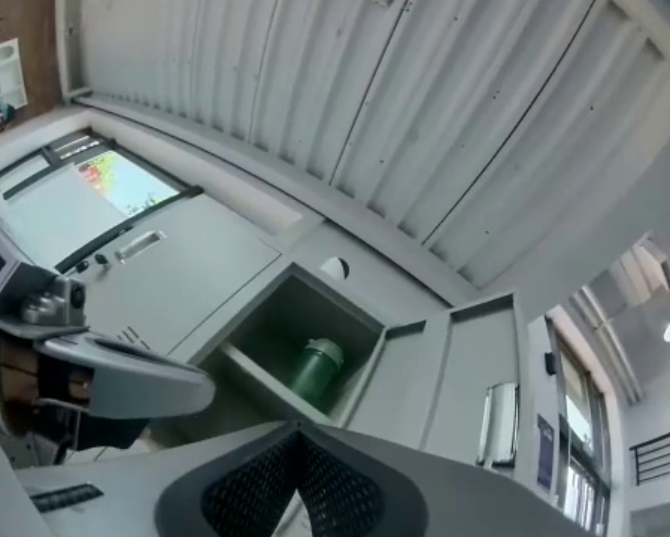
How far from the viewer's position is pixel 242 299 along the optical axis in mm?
374

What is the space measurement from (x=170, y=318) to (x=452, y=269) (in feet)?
5.043

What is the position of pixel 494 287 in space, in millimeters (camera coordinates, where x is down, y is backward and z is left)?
(85, -1288, -994)

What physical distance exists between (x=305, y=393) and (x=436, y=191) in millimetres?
1267

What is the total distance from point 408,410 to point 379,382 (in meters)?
0.094

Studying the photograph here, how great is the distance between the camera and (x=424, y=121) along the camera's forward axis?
1.088m

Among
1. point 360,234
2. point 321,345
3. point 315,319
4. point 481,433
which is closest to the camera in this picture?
point 481,433

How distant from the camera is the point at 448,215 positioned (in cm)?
128.4

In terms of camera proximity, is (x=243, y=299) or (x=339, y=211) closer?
(x=243, y=299)

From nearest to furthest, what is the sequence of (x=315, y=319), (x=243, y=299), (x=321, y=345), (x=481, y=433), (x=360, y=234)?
1. (x=481, y=433)
2. (x=243, y=299)
3. (x=321, y=345)
4. (x=315, y=319)
5. (x=360, y=234)

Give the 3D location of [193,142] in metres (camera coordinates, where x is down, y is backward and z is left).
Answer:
(-1.048, -1.503, 1.072)

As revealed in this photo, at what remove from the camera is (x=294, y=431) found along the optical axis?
0.085 meters

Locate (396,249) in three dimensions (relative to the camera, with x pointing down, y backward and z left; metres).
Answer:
(-0.113, -1.342, -0.360)

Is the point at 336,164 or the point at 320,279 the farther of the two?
the point at 336,164

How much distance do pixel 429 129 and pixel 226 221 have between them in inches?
45.12

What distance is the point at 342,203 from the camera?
1409mm

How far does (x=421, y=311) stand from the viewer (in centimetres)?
124.8

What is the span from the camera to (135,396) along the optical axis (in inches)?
3.02

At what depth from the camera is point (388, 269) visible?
1.364 m

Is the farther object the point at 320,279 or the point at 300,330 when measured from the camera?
the point at 300,330

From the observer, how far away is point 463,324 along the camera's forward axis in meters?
0.342

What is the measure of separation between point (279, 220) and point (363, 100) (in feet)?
2.806

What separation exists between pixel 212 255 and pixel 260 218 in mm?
1173
